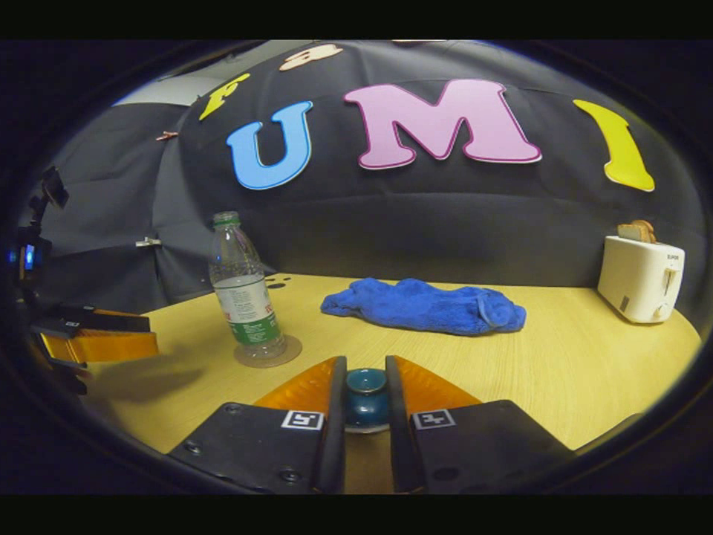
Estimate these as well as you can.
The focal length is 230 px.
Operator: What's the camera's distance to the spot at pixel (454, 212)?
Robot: 416 millimetres.
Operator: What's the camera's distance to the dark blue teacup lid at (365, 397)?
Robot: 100 millimetres.
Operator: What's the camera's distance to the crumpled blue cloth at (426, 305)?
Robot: 352 millimetres.
